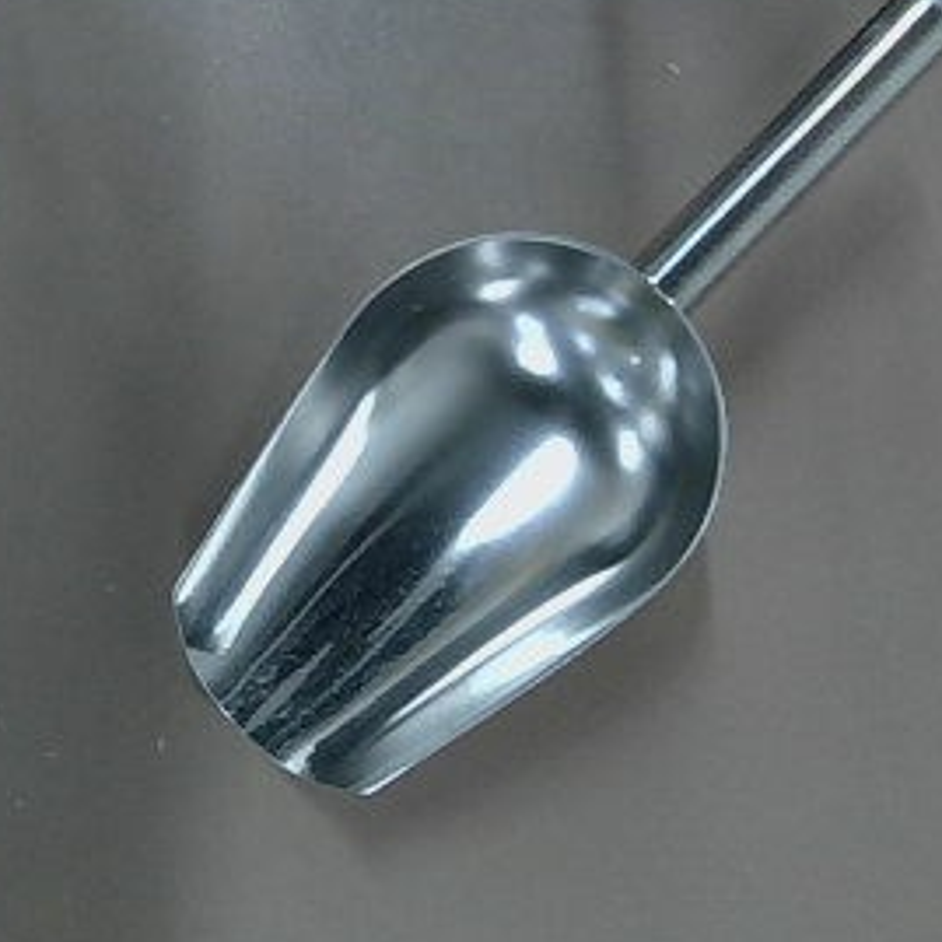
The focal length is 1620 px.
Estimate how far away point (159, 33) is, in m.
0.439
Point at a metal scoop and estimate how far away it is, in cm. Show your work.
Position in the image: (492, 471)
Edges: (495, 236), (710, 512)
Apparent size = √((710 - 495)² + (512 - 236)²) = 350 px
Real size ≈ 8.2 cm
Depth = focal length · real size / apparent size = 1620 · 8.2 / 350 = 38.0 cm
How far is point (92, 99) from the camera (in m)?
0.438
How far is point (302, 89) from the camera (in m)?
0.435
